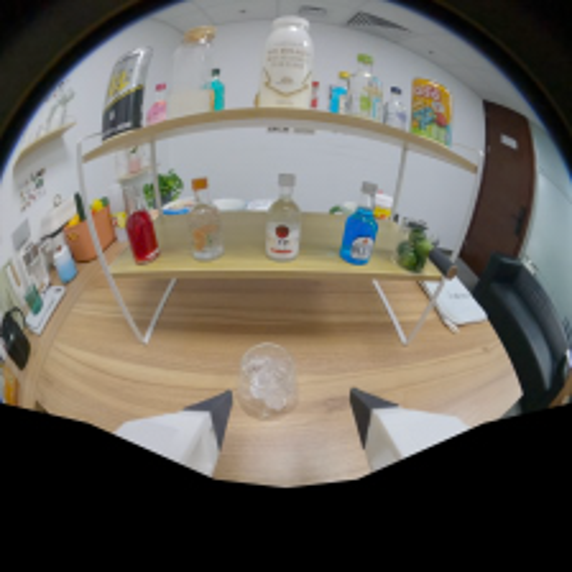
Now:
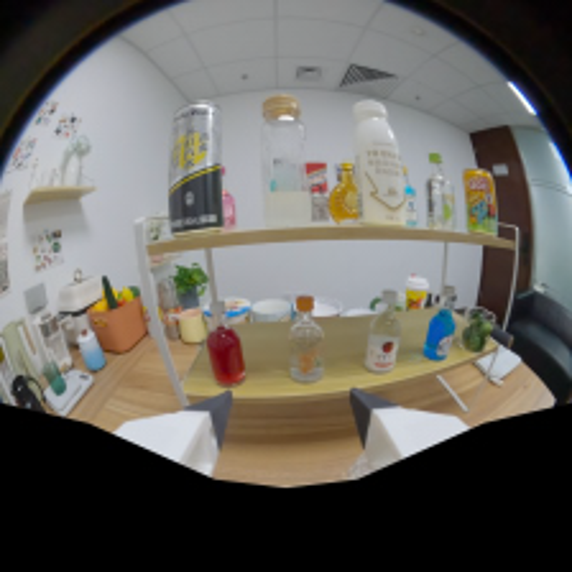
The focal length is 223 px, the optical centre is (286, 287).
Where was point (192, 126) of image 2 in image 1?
[125, 66]
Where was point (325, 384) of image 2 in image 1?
[221, 263]
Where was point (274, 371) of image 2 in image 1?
[184, 251]
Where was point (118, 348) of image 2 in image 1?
[88, 256]
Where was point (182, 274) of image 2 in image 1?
[157, 181]
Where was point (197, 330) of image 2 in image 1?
hidden
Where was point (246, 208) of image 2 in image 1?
hidden
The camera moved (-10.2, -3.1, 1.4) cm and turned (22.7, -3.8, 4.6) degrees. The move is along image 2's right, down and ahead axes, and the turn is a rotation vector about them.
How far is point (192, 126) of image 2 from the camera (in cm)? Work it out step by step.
In image 1: (125, 66)
Lens distortion: too large to triangulate
Estimated depth ≈ 15.3 cm
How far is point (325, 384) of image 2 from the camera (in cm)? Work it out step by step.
In image 1: (221, 263)
Lens distortion: too large to triangulate
Estimated depth ≈ 23.4 cm
